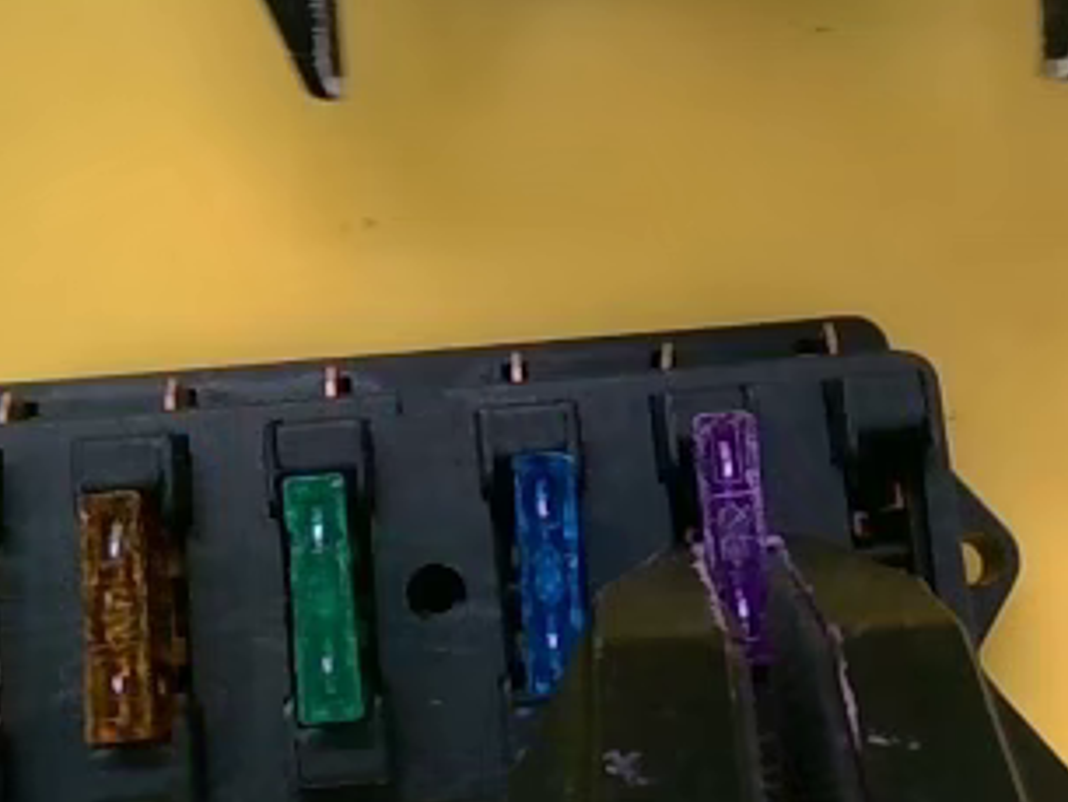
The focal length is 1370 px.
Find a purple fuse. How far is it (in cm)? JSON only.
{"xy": [726, 436], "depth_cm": 11.7}
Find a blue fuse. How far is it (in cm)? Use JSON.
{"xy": [544, 478], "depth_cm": 11.9}
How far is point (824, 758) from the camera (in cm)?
7.3
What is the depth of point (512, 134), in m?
0.151
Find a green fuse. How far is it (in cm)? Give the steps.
Location: (320, 558)
Endpoints: (315, 474), (331, 722)
Size in pixels = √((331 − 315)² + (722 − 474)²) = 249 px
Actual size ≈ 2.1 cm
Distance = focal length × actual size / size in pixels = 1370 × 2.1 / 249 = 11.6 cm
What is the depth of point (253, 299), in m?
0.146
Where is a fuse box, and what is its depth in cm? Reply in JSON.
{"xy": [211, 642], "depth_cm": 11.8}
